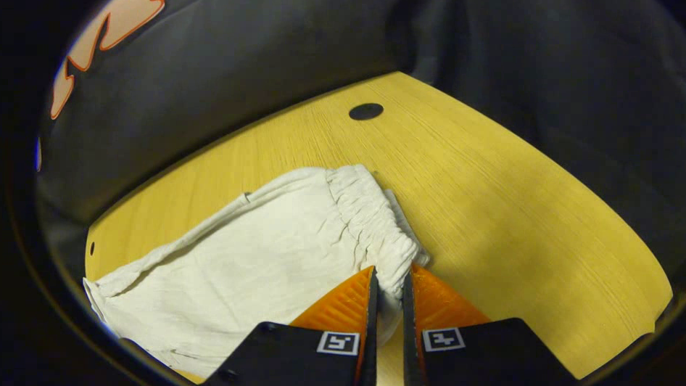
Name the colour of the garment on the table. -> Off-white
From the viewpoint of this shot, is the white trousers located at <248, 268> under 21 cm away? Write 1 for yes and 0 for no. -> 1
How far would I have to move to get from the elastic waistband located at <370, 223> to the white trousers located at <248, 268> in a straight line, in cm? -> 10.5 cm
Depth estimate for the elastic waistband located at <370, 223>, please. In cm, please. -> 15.5 cm
If I drew a straight line from the surface at <378, 77> to the yellow wooden table located at <501, 196>, how long would it be, in cm? -> 37.5 cm
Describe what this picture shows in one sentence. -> A gripper with orange-sided fingers is at the gathered edge of a pale garment lying on a light wooden table, with dark fabric in the background.
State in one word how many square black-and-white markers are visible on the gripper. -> Two
